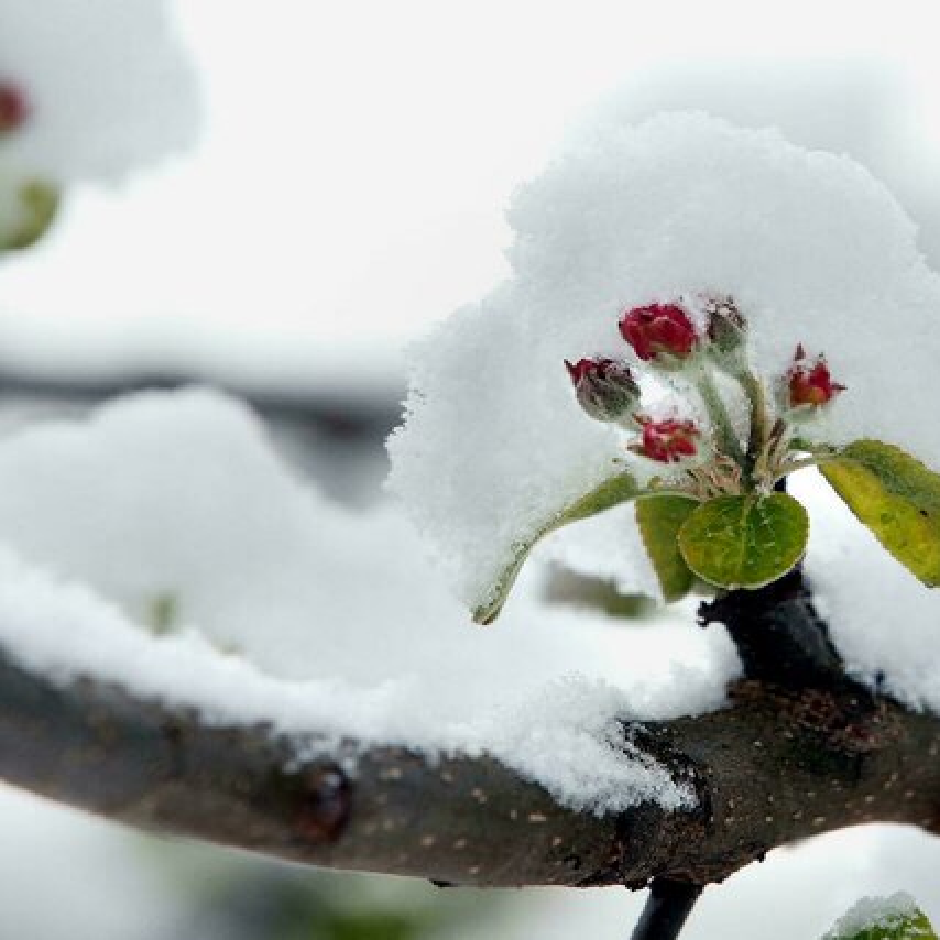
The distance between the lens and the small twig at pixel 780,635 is 15 in.
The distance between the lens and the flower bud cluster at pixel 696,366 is 13 in.
